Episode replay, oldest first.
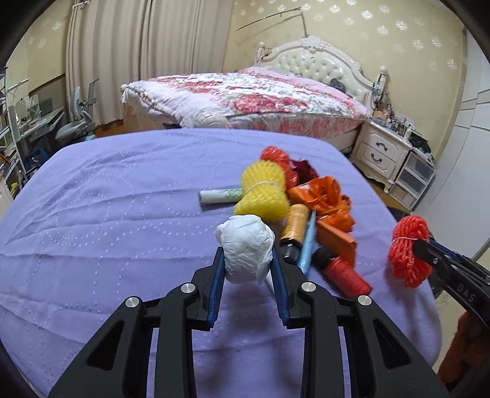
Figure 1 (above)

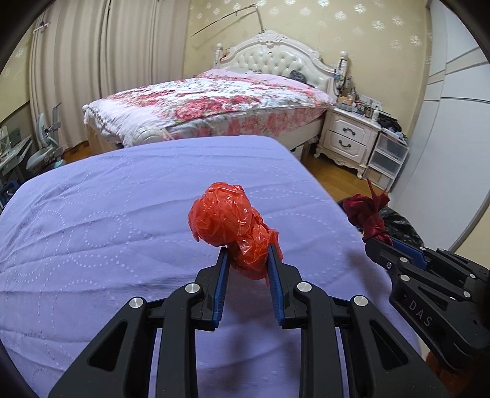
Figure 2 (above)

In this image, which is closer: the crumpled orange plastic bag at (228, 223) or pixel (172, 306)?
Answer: pixel (172, 306)
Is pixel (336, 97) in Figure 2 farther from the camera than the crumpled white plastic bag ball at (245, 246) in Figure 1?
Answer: yes
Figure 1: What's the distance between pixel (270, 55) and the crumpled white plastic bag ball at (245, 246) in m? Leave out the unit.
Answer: 2.953
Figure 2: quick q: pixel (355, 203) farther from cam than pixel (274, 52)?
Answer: no
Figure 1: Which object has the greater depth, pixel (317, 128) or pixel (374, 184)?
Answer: pixel (374, 184)
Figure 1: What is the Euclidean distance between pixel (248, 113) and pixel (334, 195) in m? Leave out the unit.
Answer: 0.491
